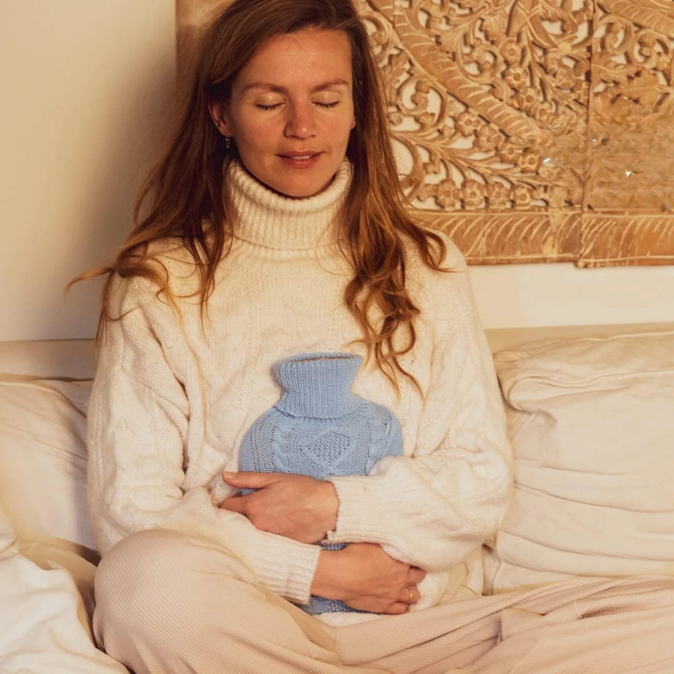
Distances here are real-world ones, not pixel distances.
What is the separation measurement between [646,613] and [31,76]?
55.3 inches

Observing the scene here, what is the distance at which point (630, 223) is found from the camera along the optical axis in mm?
1940

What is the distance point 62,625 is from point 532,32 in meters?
1.39

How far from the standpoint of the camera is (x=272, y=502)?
1.37 meters

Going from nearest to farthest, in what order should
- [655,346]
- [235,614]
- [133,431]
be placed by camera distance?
[235,614] < [133,431] < [655,346]

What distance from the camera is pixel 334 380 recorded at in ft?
4.54

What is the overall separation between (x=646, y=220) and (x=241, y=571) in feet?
3.94

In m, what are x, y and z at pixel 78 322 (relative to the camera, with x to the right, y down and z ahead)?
(-0.51, -0.03, 1.84)

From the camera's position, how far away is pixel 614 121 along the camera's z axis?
1.89 m

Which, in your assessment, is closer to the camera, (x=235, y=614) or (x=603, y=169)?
(x=235, y=614)

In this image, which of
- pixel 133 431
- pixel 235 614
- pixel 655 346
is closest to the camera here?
pixel 235 614

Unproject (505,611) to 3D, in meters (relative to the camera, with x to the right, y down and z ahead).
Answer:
(0.25, 0.40, 1.36)

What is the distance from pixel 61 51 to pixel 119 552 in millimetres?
995

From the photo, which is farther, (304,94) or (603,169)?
(603,169)

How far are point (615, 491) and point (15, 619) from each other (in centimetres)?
98

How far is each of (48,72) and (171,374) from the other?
694mm

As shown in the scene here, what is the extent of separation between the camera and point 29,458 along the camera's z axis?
1.52 metres

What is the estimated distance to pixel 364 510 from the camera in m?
1.37

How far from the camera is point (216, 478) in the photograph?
1474 mm

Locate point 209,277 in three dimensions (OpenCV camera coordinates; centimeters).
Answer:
(-21, -10, 150)

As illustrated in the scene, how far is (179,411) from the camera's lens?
1.43 metres

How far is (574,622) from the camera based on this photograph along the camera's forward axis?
1304 mm

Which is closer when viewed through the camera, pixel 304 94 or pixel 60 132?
pixel 304 94
